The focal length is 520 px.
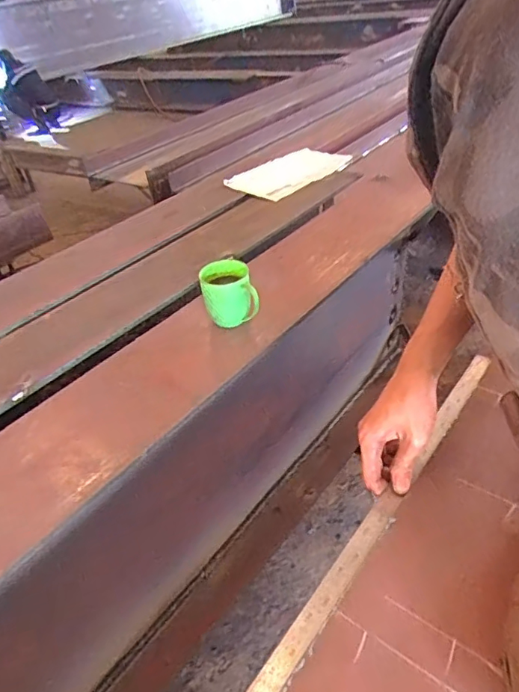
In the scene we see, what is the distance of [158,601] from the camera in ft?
3.12

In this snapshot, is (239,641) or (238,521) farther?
(239,641)

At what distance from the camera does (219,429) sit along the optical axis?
865mm

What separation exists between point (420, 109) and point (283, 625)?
4.659ft

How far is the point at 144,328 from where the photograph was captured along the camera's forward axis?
0.81m

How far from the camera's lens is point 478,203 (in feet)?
0.57

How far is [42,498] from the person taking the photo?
1.886 feet

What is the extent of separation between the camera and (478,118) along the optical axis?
16.5cm

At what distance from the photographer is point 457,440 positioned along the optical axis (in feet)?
1.83

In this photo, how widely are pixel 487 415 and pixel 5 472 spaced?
55.1 centimetres

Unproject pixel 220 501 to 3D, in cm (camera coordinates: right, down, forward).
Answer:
(-7.7, 30.7, 101.5)

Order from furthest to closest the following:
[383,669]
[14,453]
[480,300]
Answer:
[14,453], [383,669], [480,300]

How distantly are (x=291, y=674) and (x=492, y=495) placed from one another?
0.26 meters

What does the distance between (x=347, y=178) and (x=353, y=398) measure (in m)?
0.56

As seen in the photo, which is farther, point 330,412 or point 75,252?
point 330,412

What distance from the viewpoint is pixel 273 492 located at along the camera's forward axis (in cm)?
115.8

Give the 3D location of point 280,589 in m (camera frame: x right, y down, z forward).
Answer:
(0.057, 0.674, 1.424)

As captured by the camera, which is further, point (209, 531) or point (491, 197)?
point (209, 531)

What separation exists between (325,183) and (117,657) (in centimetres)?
109.5

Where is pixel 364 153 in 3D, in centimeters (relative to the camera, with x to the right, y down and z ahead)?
(54.9, -100.5, 269.3)

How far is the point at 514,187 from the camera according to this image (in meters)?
0.16

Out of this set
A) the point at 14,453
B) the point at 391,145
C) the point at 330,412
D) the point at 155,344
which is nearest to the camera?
the point at 14,453

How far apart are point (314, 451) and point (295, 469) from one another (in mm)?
69
